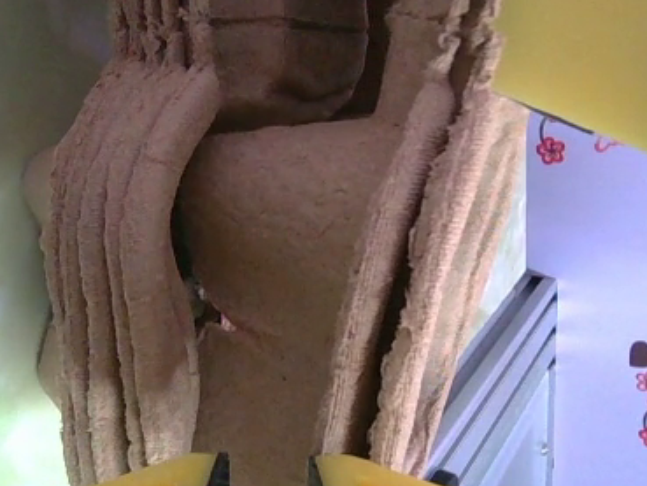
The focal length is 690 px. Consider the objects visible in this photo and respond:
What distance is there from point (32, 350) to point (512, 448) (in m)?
0.417

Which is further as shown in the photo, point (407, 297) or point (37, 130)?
point (37, 130)

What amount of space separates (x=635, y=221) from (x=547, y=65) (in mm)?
458

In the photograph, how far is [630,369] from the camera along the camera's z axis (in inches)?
21.97

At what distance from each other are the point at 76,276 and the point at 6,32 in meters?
0.057

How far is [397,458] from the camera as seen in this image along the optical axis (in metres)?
0.101

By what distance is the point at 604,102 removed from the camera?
0.296 feet

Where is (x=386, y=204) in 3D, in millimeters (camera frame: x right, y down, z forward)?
(8, -5, 93)

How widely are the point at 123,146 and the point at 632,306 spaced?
504 mm

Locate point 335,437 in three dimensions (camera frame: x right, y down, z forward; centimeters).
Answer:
(0.2, 2.8, 10.0)

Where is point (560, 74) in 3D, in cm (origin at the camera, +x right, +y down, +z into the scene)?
(3.1, -2.2, 9.4)

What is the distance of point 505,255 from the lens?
0.443 metres

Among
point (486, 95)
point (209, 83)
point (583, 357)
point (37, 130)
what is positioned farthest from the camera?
point (583, 357)

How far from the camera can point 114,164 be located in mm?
112

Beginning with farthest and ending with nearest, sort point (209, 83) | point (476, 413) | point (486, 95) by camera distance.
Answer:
point (476, 413)
point (209, 83)
point (486, 95)

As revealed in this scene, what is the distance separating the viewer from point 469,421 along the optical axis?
0.430m

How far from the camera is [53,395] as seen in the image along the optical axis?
0.520 feet

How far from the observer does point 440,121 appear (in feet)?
0.302

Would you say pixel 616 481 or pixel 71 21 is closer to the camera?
pixel 71 21

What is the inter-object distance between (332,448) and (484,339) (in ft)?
1.259

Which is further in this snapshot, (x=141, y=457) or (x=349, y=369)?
(x=141, y=457)

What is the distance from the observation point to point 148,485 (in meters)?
0.078
